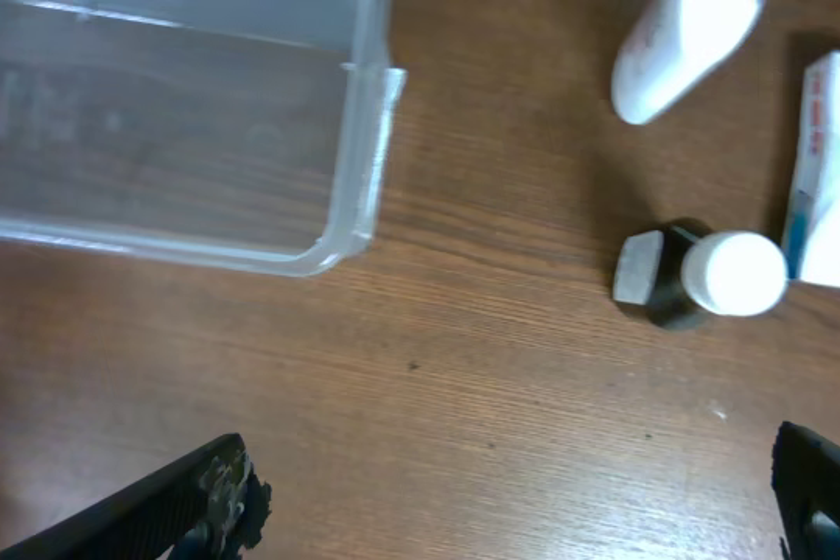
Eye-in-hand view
- Sliding the camera sideways to centre the white bottle seen at <691, 31>, which way should it move, left or right?
= right
- Would a gripper starting at the right edge of the image have less or more risk of hitting the white bottle seen at <691, 31> than one at the left edge?
= more
